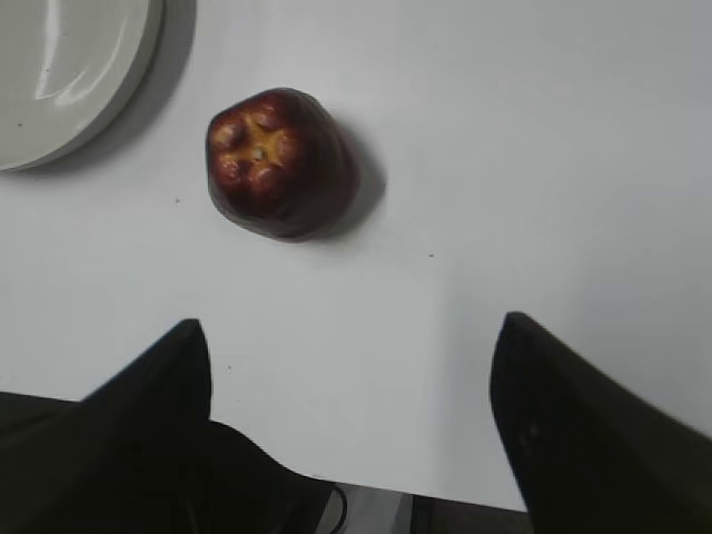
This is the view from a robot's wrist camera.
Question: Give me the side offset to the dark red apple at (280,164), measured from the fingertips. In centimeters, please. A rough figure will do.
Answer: left 3

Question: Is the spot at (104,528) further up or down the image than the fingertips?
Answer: down

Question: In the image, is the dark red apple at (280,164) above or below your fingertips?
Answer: above

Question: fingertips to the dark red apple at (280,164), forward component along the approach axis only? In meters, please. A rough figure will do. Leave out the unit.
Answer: 0.13

